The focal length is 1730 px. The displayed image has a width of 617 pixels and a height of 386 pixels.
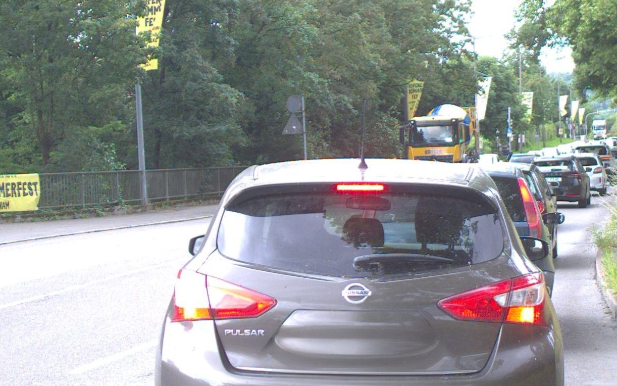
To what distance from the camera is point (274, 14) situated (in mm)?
60931

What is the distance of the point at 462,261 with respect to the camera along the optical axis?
7.00 m

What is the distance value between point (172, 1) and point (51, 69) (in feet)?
14.3

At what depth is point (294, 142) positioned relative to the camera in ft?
231

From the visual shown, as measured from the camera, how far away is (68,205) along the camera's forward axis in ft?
147

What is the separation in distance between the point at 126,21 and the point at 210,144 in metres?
16.4

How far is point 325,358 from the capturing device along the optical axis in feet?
23.2

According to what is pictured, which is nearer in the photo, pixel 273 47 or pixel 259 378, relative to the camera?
pixel 259 378

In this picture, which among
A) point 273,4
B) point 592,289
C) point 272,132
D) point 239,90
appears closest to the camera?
point 592,289

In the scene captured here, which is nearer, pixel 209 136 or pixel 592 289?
pixel 592 289

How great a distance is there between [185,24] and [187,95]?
2.88 metres

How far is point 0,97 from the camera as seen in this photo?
178ft

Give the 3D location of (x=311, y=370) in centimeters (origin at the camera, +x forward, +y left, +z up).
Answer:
(707, -1, -72)

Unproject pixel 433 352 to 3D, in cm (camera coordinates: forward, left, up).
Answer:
(691, -50, -64)

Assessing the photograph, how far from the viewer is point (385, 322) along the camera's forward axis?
7000mm

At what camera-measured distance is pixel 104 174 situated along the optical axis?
1889 inches

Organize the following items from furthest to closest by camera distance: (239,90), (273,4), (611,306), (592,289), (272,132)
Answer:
(272,132)
(273,4)
(239,90)
(592,289)
(611,306)

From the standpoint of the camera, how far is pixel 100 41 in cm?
4631

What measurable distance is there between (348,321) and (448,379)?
0.46 m

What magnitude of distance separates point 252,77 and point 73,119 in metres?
15.2

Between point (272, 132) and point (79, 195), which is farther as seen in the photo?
point (272, 132)

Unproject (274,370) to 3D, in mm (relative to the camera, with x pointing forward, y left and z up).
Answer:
(7063, 139, -717)

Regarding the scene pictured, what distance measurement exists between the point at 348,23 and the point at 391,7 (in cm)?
704
